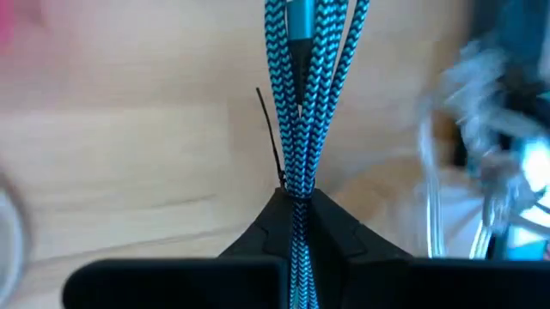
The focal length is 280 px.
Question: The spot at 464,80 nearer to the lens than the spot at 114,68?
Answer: no

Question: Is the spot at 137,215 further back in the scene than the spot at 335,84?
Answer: yes

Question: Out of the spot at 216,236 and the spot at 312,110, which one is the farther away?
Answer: the spot at 216,236

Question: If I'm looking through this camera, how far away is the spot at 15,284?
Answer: 17.8 cm

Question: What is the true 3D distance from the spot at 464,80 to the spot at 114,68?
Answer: 26.2 cm

